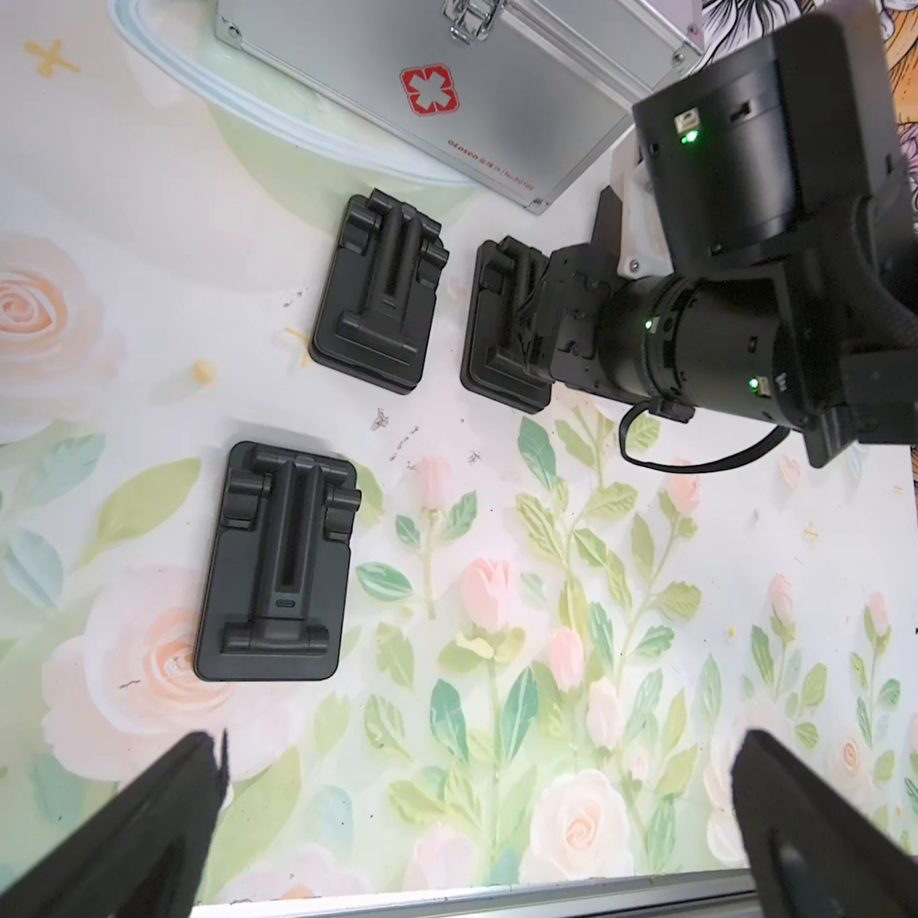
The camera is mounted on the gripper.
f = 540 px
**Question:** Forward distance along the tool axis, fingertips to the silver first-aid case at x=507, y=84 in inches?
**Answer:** ~13.5 in

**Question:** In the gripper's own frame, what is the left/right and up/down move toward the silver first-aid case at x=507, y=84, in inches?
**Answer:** right by 0.6 in and up by 5.3 in

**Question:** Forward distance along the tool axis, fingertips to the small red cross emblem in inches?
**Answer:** ~13.7 in

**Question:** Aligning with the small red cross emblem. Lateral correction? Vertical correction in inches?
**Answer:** left by 1.4 in and up by 5.4 in

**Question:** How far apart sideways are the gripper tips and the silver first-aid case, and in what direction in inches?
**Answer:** right by 0.6 in

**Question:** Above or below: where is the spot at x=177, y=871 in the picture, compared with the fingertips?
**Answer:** below

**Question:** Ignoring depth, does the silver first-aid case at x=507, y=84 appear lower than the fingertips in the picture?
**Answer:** no

